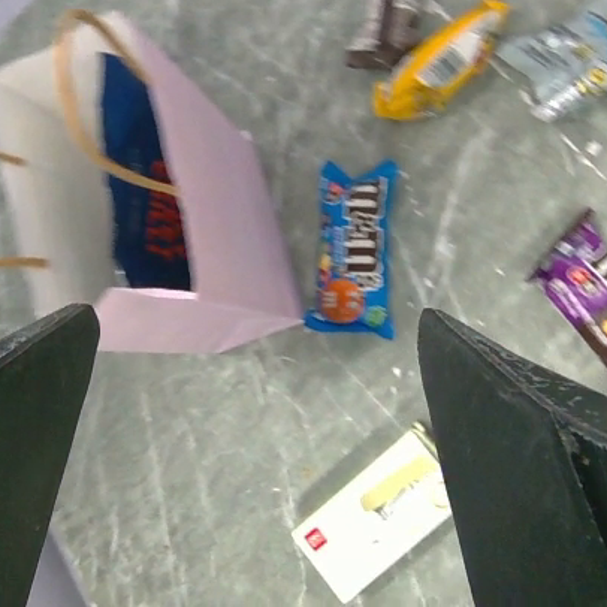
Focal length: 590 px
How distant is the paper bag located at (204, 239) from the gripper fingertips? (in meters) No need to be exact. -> roughly 0.14 m
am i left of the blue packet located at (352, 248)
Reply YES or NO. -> YES
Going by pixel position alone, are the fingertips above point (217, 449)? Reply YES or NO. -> YES.
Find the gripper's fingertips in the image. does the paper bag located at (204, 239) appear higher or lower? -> The paper bag located at (204, 239) is higher in the image.
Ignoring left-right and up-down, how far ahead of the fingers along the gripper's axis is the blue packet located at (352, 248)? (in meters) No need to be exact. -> About 0.19 m, forward only.
